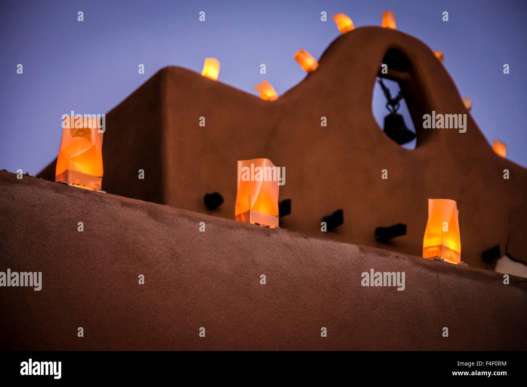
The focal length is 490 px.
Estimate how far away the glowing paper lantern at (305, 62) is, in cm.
546.9
